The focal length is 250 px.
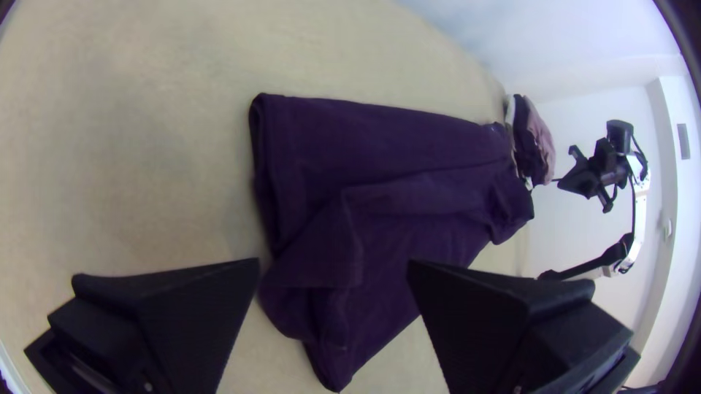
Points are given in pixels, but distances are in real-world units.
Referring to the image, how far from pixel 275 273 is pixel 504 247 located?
0.558 m

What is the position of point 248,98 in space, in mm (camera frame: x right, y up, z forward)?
(-60, 74, 161)

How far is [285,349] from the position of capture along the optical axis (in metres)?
0.162

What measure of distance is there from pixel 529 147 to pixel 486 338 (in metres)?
0.813

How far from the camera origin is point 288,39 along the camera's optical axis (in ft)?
0.601

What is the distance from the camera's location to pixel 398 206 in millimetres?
209

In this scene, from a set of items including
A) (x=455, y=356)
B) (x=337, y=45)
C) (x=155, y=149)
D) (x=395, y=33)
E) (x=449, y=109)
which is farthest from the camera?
(x=449, y=109)

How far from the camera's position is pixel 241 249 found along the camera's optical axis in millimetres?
152

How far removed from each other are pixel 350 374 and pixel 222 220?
160mm

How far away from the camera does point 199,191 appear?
13.9cm

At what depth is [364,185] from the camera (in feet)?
0.630

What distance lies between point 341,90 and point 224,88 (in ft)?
0.350

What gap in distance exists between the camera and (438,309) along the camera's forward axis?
0.256ft

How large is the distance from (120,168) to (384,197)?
0.188 meters

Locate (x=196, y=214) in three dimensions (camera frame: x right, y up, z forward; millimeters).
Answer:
(-82, -8, 136)

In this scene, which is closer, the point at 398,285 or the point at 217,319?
the point at 217,319

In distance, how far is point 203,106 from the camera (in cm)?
14.1

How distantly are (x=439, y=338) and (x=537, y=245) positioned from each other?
2059 mm

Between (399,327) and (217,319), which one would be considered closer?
(217,319)

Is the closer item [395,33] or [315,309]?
[315,309]

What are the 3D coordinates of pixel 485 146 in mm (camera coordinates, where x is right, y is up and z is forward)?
(242, 88, 340)

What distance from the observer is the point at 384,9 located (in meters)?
0.278

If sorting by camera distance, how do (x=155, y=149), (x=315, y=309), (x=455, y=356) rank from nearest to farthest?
(x=455, y=356) < (x=155, y=149) < (x=315, y=309)
